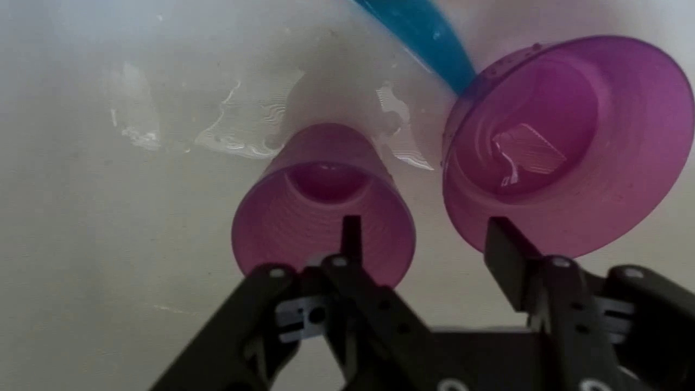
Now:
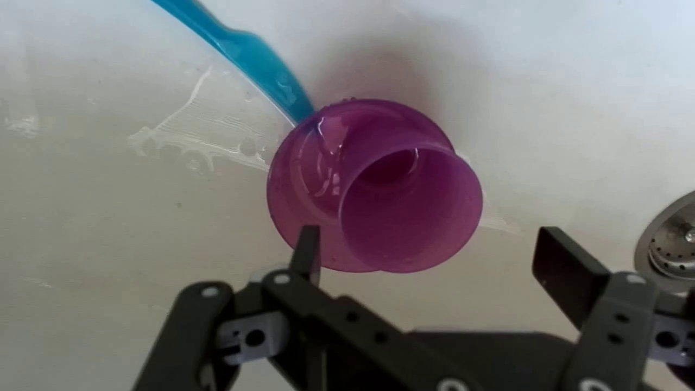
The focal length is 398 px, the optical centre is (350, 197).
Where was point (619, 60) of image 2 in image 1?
out of view
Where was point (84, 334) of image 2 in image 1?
hidden
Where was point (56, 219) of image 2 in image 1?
[173, 230]
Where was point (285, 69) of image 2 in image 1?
[441, 17]
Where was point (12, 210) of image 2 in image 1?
[126, 225]
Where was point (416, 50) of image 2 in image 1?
out of view
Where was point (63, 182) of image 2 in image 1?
[180, 187]
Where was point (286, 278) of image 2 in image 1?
on the gripper
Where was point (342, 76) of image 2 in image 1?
[511, 18]
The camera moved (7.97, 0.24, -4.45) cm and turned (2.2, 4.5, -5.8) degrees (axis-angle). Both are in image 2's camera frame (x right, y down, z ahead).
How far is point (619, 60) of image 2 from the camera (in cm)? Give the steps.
In image 1: out of view, so can't triangulate
Estimated depth: about 25.8 cm
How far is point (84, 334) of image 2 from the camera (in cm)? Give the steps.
In image 1: hidden, so can't triangulate
Estimated depth: about 35.5 cm
